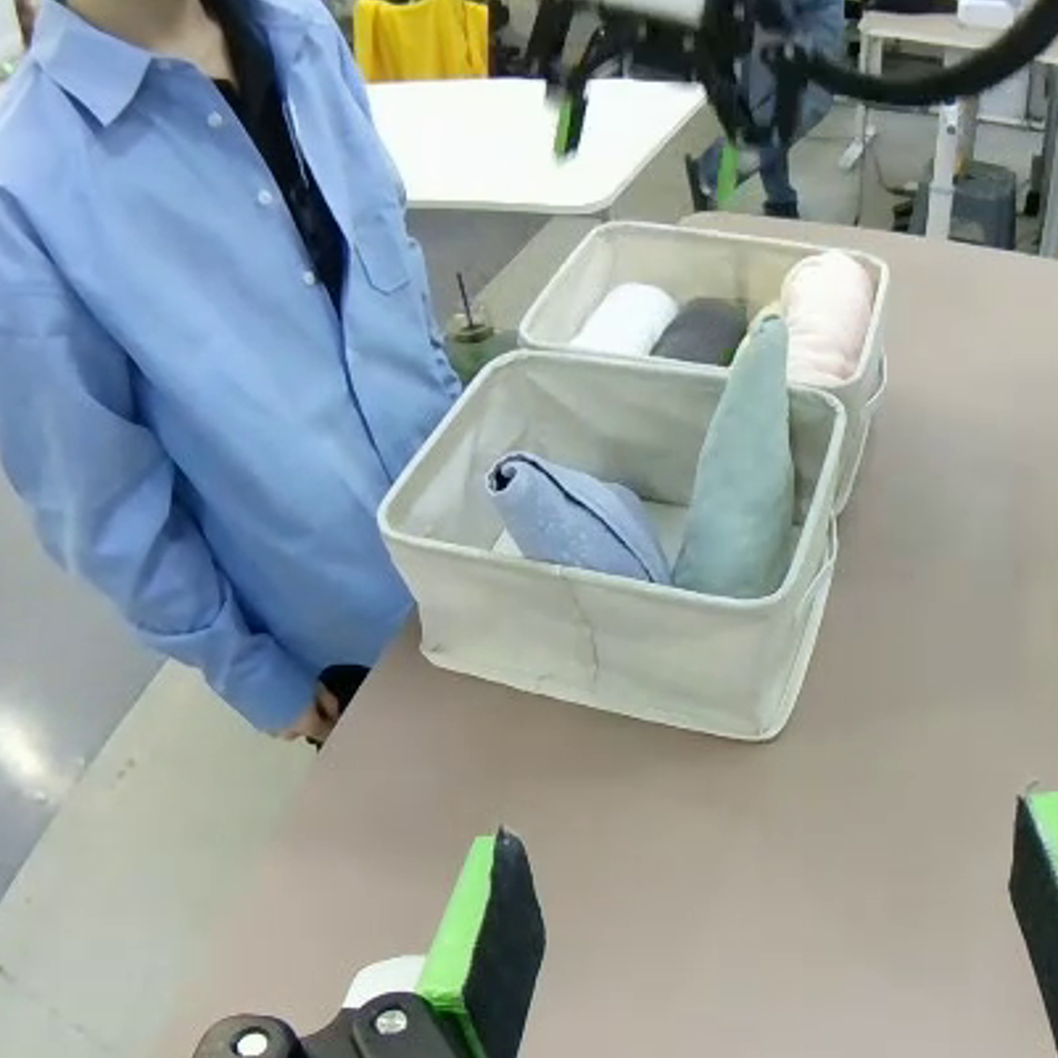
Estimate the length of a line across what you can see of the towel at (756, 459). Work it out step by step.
Physical span: about 6.4 cm
Edge pixels: (702, 447), (792, 468)
Span in pixels = sqrt((792 - 702)^2 + (468 - 447)^2) = 92 px
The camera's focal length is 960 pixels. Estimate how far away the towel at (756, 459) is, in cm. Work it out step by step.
Distance from the camera = focal length * physical span / span in pixels = 960 * 6.4 / 92 = 66.8 cm
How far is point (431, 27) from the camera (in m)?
3.271
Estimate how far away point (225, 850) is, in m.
1.544
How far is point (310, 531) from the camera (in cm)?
75.2
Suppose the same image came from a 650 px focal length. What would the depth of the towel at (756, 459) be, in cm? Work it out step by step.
Distance from the camera = focal length * physical span / span in pixels = 650 * 6.4 / 92 = 45.2 cm
